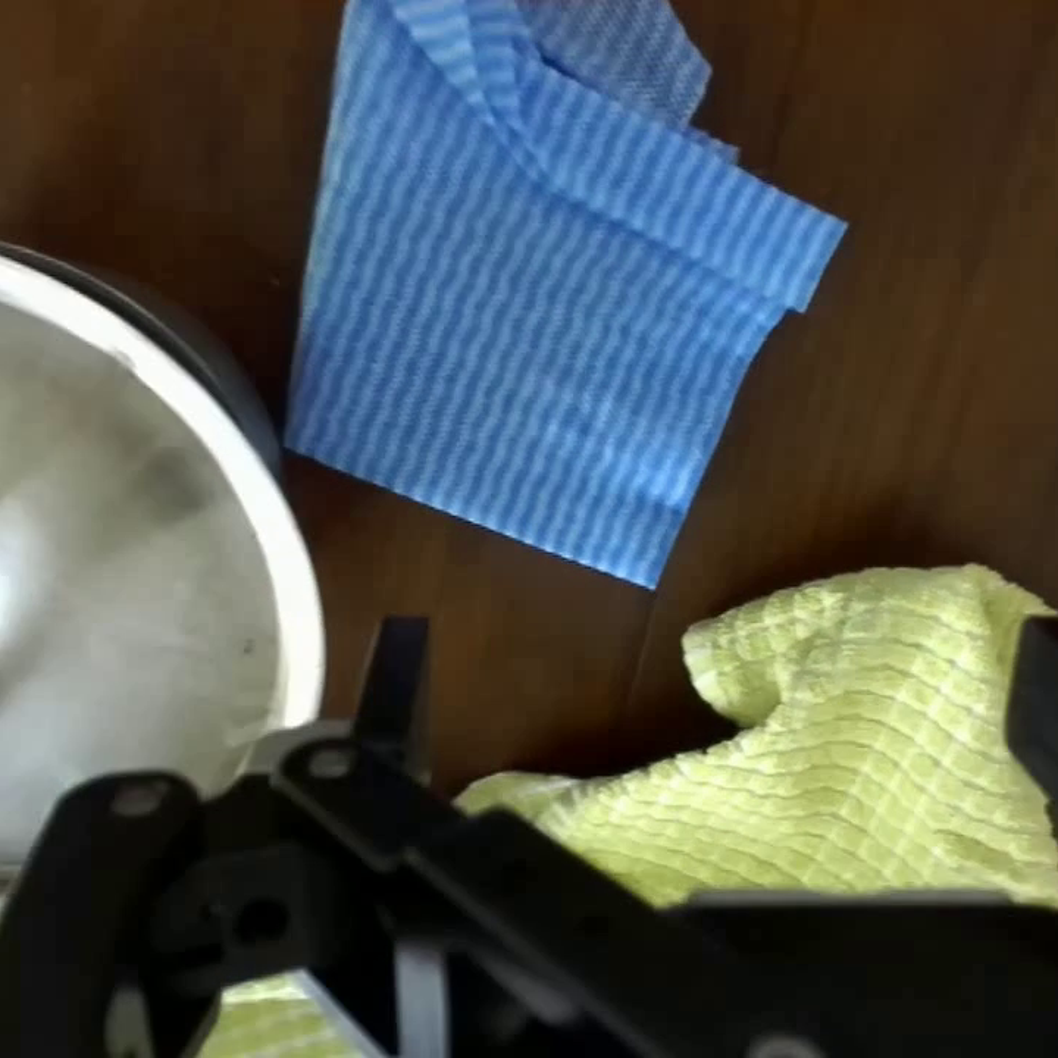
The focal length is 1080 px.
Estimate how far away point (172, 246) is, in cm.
33.8
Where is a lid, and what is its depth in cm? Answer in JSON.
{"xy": [58, 587], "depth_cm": 28.9}
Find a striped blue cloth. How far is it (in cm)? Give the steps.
Position in the image: (531, 307)
Edges: (322, 165), (765, 339)
Size in the image = sqrt((765 - 322)**2 + (339 - 165)**2) = 476 px
Real size ~ 15.1 cm
Depth = focal length * real size / size in the image = 1080 * 15.1 / 476 = 34.3 cm
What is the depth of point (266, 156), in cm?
33.1
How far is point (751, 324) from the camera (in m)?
0.350
